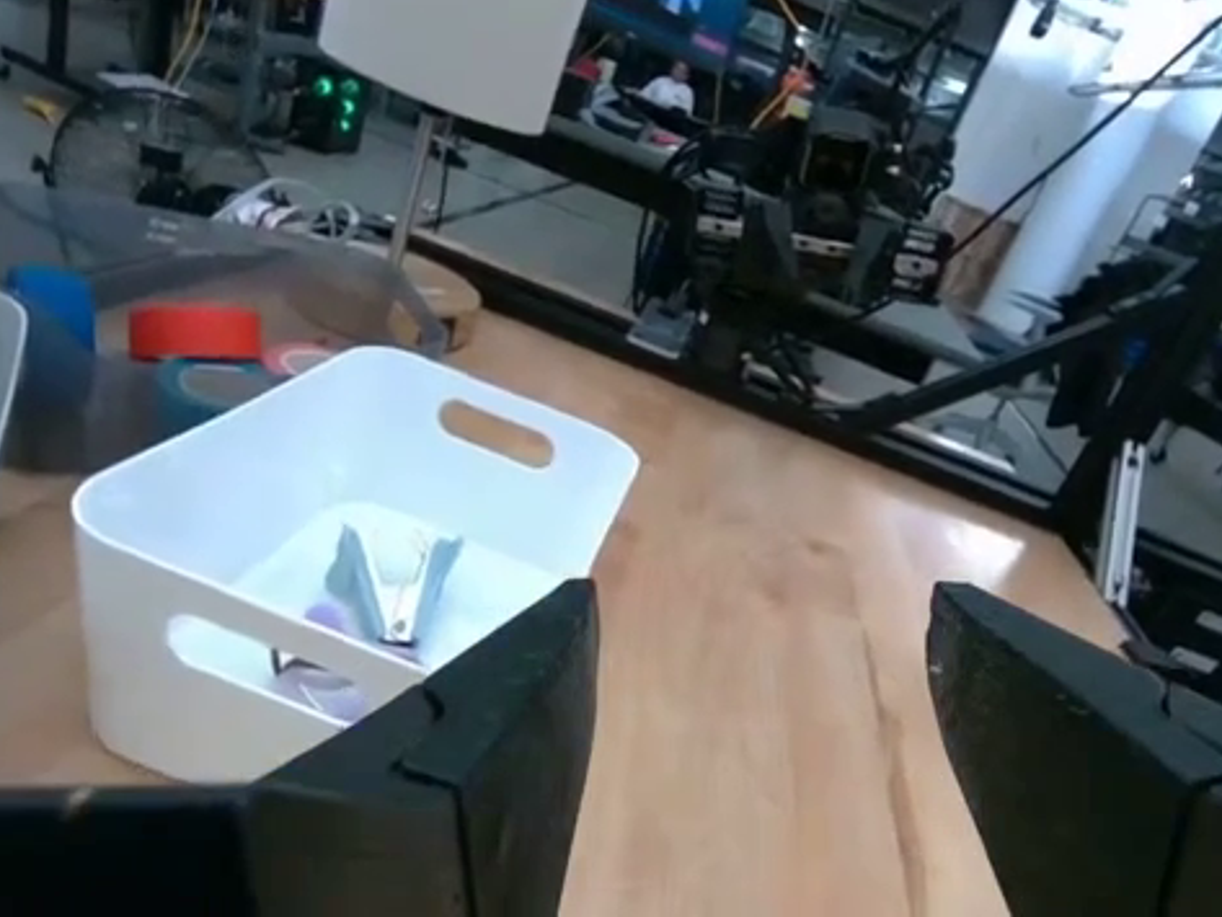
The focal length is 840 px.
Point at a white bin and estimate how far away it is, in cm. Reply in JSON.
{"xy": [197, 647], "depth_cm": 24.2}
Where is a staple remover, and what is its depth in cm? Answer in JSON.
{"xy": [393, 585], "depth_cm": 33.3}
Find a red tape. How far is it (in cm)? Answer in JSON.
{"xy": [192, 331], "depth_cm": 41.5}
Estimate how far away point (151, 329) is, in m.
0.411
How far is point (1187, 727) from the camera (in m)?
0.067
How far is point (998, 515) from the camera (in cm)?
75.8
